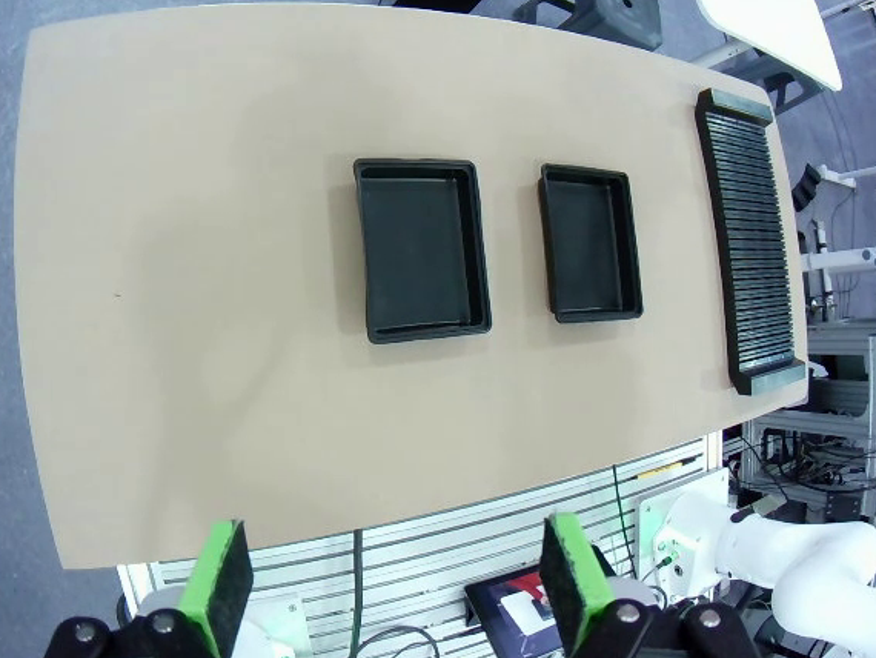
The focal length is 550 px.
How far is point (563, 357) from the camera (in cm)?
65.7
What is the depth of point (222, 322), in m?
0.531
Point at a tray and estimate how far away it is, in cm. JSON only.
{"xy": [420, 205], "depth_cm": 59.1}
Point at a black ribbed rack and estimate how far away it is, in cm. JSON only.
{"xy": [730, 122], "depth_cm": 72.9}
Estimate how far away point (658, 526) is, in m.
0.880
